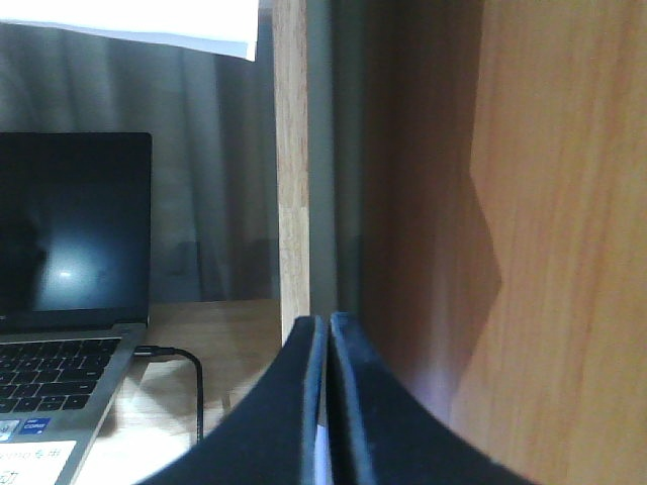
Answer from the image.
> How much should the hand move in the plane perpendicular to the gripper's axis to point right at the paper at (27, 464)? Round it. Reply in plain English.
21 cm left and 21 cm down, roughly.
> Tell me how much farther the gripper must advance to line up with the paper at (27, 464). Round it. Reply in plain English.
Around 17 cm forward.
